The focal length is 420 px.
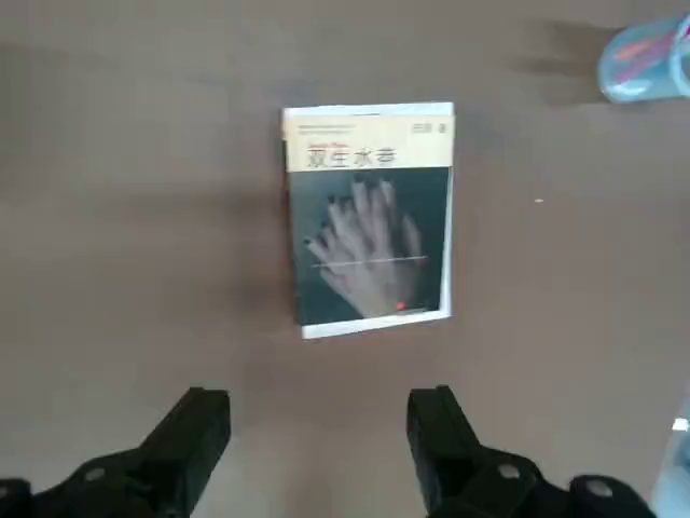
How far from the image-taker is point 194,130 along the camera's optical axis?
1.347 feet

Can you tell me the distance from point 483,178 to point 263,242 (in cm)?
27.2

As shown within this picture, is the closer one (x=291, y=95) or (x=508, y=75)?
(x=291, y=95)

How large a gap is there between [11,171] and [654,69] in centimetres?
65.1

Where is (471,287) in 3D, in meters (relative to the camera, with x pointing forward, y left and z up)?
(0.542, -0.160, -0.031)

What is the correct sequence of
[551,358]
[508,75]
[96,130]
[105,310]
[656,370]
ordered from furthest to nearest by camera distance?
[656,370], [551,358], [508,75], [105,310], [96,130]

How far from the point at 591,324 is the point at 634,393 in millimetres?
179

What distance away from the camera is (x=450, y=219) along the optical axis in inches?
18.14

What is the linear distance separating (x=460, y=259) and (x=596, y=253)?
0.210 metres

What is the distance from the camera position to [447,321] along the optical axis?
54.7 centimetres

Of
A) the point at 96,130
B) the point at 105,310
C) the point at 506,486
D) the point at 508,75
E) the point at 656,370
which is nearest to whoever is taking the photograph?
the point at 506,486

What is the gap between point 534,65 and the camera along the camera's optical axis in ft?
1.563

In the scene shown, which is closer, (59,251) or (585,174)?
(59,251)

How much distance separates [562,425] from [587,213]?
1.124 feet

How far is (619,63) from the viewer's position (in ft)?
1.566

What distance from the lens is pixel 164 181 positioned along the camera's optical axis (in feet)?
1.369

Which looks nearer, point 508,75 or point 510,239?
point 508,75

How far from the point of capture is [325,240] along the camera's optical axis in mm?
427

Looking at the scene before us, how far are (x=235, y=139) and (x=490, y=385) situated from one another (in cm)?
47.1

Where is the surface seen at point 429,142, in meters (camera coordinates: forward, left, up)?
(0.423, -0.083, 0.122)

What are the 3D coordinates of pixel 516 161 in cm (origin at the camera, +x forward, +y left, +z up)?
(50.6, -20.6, 12.5)

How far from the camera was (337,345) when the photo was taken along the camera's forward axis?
1.699ft

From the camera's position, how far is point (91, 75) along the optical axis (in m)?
0.377
